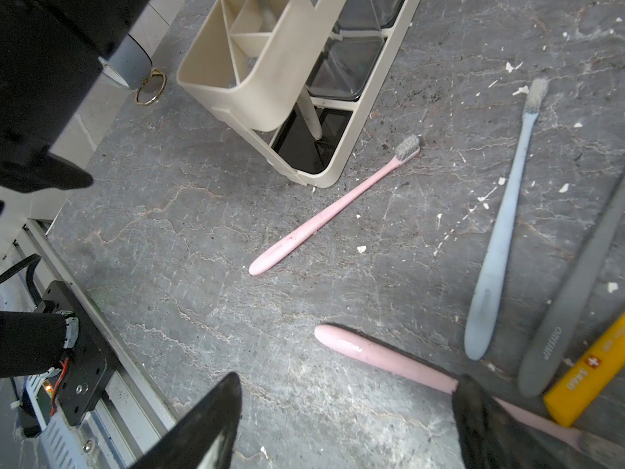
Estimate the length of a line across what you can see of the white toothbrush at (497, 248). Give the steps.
Physical size ≈ 18.6 cm
Endpoints: (472, 359), (536, 78)
Size in the image = √((536 - 472)² + (359 - 78)²) = 288 px
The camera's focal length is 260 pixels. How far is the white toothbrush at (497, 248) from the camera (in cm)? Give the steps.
Distance = focal length × physical size / size in the image = 260 × 18.6 / 288 = 16.8 cm
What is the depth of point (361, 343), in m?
0.187
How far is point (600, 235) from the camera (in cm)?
15.5
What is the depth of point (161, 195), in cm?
34.0
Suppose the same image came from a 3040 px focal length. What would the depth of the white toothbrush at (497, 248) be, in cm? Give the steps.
Distance = focal length × physical size / size in the image = 3040 × 18.6 / 288 = 196.3 cm
